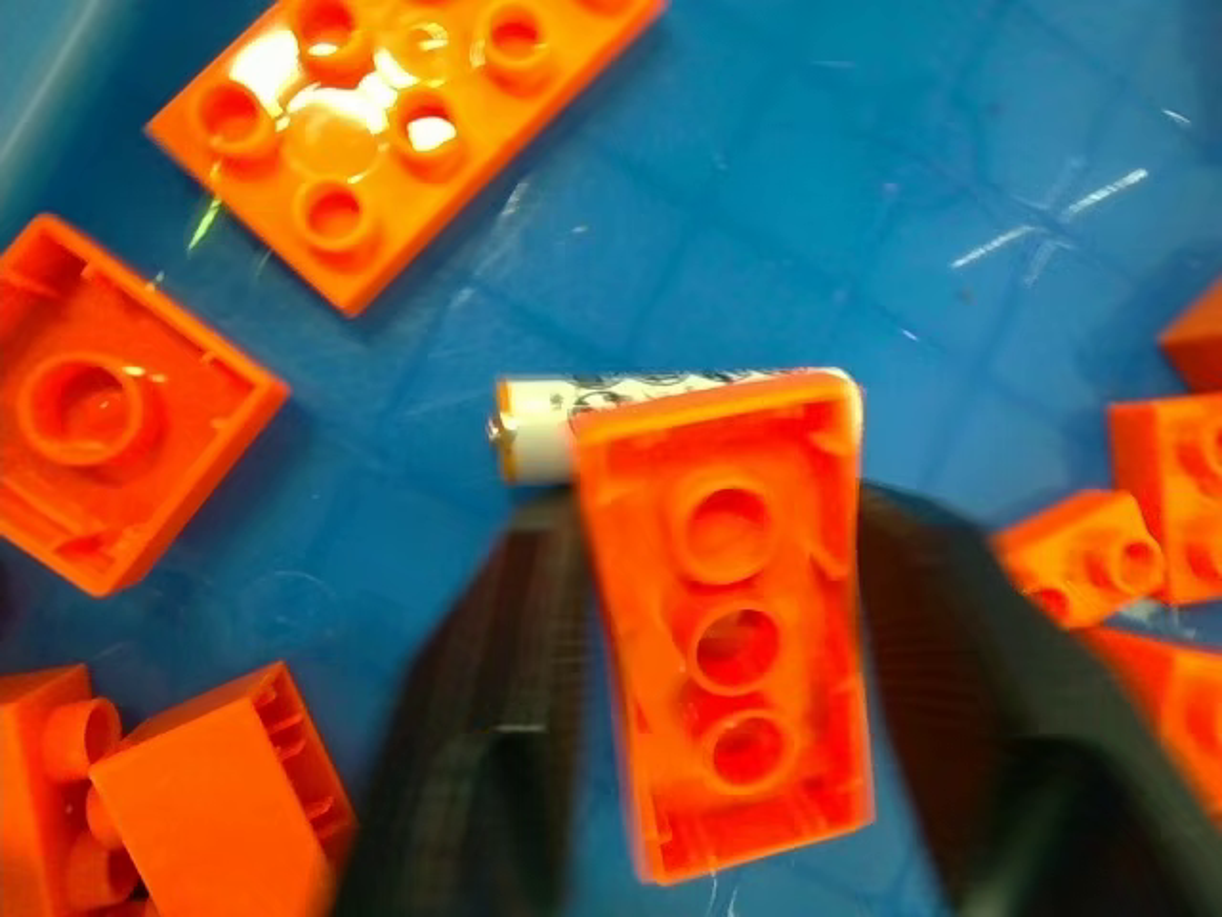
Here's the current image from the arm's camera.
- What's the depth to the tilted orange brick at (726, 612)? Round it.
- 9 cm or so.
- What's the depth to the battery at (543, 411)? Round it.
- 10 cm or so.
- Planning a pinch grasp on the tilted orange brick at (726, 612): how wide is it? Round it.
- About 3 cm across.
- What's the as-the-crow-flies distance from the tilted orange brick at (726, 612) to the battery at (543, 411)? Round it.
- About 3 cm.
